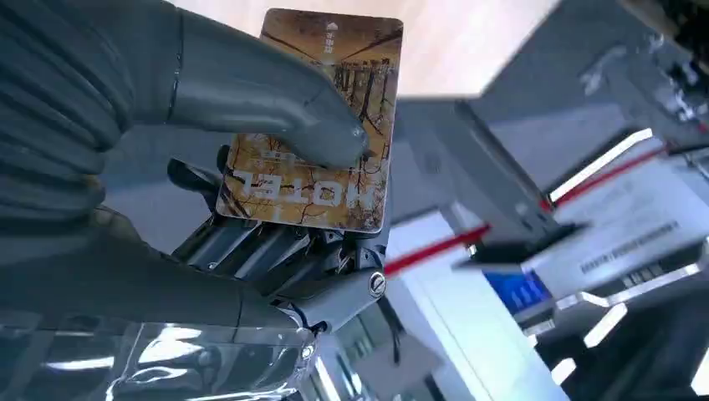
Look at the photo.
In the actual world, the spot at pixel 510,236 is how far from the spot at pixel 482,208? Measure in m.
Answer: Looks like 0.16 meters.
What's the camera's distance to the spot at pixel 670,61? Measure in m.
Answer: The spot at pixel 670,61 sits about 1.91 meters away.
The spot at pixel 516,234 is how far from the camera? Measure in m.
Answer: The spot at pixel 516,234 sits about 1.37 meters away.
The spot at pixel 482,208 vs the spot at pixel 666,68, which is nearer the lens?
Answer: I'd say the spot at pixel 482,208.
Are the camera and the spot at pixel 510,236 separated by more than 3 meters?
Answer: nope
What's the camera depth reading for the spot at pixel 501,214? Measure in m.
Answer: I'd estimate 1.40 meters.
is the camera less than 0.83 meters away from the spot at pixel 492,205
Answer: nope
